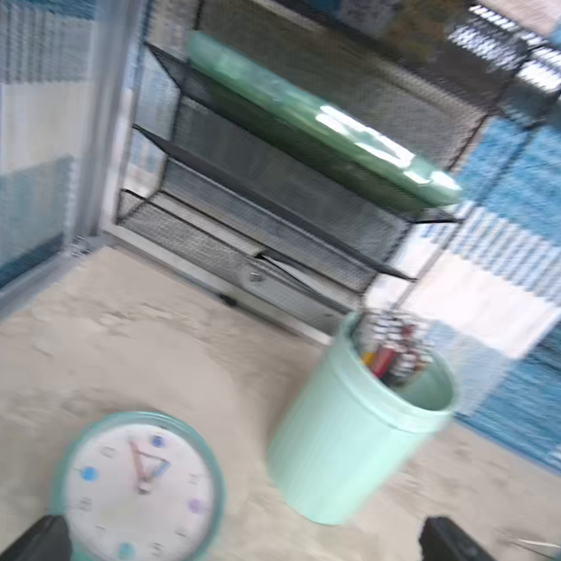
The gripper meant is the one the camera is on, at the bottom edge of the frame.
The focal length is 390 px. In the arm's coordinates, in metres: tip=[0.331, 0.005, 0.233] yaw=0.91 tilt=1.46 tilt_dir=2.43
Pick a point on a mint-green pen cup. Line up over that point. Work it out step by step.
Mint-green pen cup: pixel (354, 427)
Going straight down, the gripper lands: below the image
Error right in the image: about 0.127 m
Error up in the image: about 0.148 m
Image right, in the arm's axes = (cos(yaw), sin(yaw)) = (cos(0.91), sin(0.91)) = (0.614, 0.790)
Image up, in the arm's axes = (-sin(yaw), cos(yaw)) = (-0.790, 0.614)
Move = error right * image right + error up * image up = 0.127 * (0.614, 0.790) + 0.148 * (-0.790, 0.614) = (-0.039, 0.191) m
Target = tip + move = (0.331, 0.005) + (-0.039, 0.191) = (0.292, 0.196) m
Distance to move = sqrt((-0.039)^2 + 0.191^2) = 0.195 m
Lined up already (within 0.02 m)? 0.195 >= 0.02, so no
